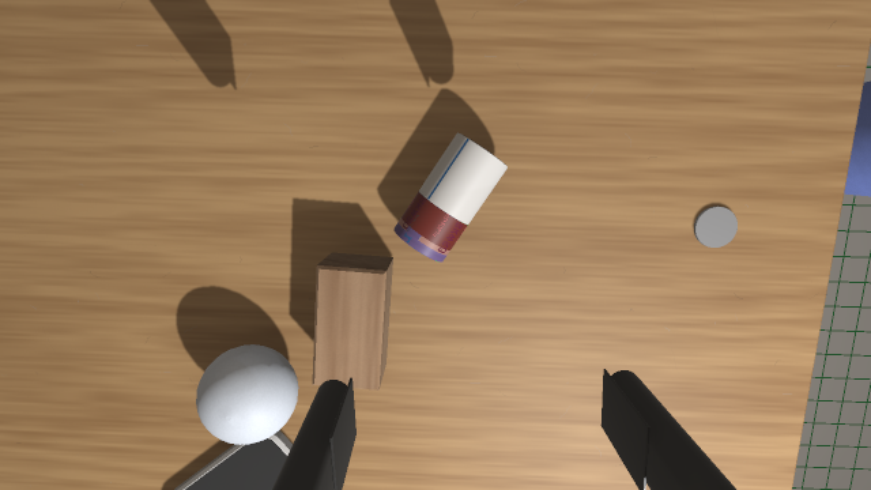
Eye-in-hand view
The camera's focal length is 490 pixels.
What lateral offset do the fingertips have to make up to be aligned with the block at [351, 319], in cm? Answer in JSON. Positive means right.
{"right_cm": -4.6}
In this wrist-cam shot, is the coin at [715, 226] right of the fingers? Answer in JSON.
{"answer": true}
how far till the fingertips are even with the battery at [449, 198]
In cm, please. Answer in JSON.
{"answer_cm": 8.1}
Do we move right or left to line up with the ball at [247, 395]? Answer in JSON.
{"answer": "left"}
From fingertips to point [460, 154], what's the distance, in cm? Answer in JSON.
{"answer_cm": 10.4}
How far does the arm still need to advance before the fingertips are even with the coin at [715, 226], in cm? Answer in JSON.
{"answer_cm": 10.1}
